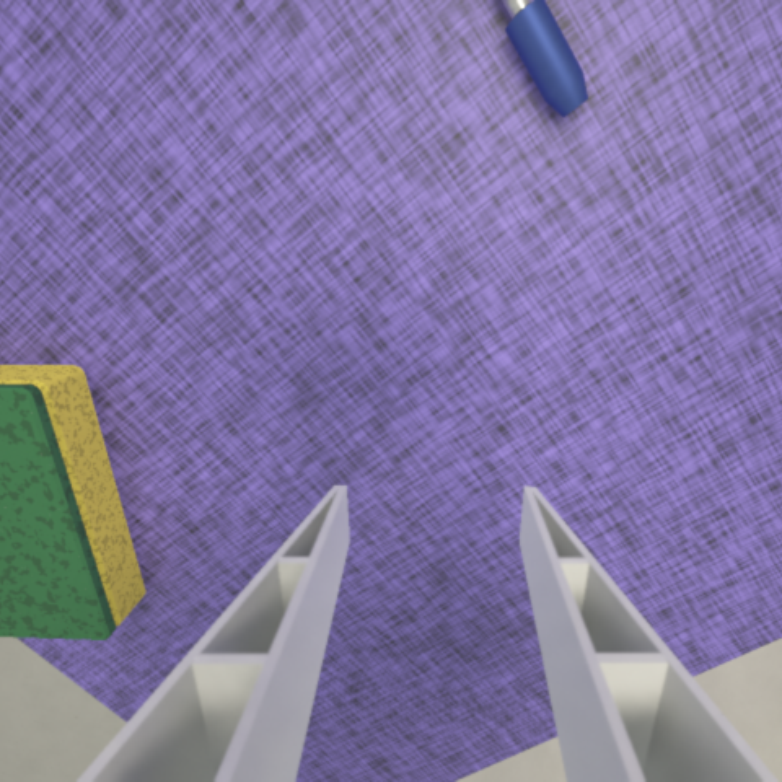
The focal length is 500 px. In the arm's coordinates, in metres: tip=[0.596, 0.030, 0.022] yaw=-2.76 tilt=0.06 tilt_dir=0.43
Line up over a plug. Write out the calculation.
Plug: pixel (546, 54)
Where the gripper would land: (449, 395)
Offset right in the image ≈ 0.025 m
Offset up in the image ≈ 0.108 m
Image right, in the arm's axes = (cos(yaw), sin(yaw)) = (cos(-2.76), sin(-2.76)) = (-0.928, -0.372)
Image up, in the arm's axes = (-sin(yaw), cos(yaw)) = (0.372, -0.928)
Move = offset right × image right + offset up × image up = 0.025 × (-0.928, -0.372) + 0.108 × (0.372, -0.928) = (0.017, -0.110) m
Target = tip + move = (0.596, 0.030) + (0.017, -0.110) = (0.613, -0.080) m
Length of the move = √(0.017² + (-0.110)²) = 0.111 m
Lined up before moving (within 0.02 m)? 0.111 ≥ 0.02, so no
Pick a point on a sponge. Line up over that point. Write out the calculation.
Sponge: pixel (25, 507)
Where the gripper would land: (449, 395)
Offset right in the image ≈ -0.155 m
Offset up in the image ≈ -0.040 m
Image right, in the arm's axes = (cos(yaw), sin(yaw)) = (cos(-2.76), sin(-2.76)) = (-0.928, -0.372)
Image up, in the arm's axes = (-sin(yaw), cos(yaw)) = (0.372, -0.928)
Move = offset right × image right + offset up × image up = -0.155 × (-0.928, -0.372) + (-0.040) × (0.372, -0.928) = (0.129, 0.095) m
Target = tip + move = (0.596, 0.030) + (0.129, 0.095) = (0.725, 0.125) m
Length of the move = √(0.129² + 0.095²) = 0.160 m
Lined up before moving (within 0.02 m)? 0.160 ≥ 0.02, so no
